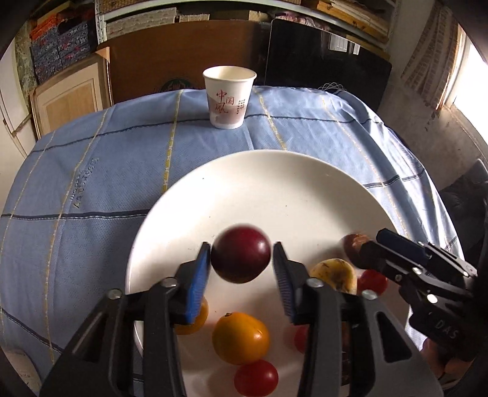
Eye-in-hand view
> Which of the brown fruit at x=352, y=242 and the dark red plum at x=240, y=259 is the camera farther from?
brown fruit
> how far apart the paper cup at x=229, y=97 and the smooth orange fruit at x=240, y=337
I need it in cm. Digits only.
25.4
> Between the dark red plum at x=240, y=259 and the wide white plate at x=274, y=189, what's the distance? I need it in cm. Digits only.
10.9
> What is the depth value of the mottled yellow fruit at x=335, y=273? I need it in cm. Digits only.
11.6
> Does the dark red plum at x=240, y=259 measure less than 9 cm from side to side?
yes
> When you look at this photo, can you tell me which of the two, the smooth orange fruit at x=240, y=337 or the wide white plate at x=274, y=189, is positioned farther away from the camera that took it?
wide white plate
